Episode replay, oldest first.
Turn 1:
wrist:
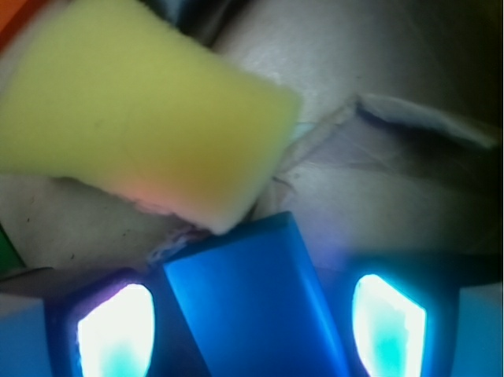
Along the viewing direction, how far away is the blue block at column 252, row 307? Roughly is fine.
That's 52 millimeters.
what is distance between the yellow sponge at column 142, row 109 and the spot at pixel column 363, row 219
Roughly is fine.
approx 62 millimeters
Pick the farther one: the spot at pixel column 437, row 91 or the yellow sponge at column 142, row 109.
The spot at pixel column 437, row 91 is the more distant one.
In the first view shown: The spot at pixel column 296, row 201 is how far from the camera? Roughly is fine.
About 71 millimeters from the camera.
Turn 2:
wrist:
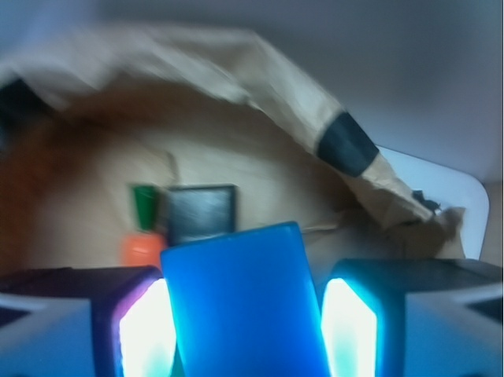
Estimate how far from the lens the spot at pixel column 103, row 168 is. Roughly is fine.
Roughly 199 millimeters from the viewpoint.
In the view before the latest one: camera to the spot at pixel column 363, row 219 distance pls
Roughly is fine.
Maybe 71 millimeters.
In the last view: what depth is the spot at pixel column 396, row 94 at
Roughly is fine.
That's 200 millimeters.
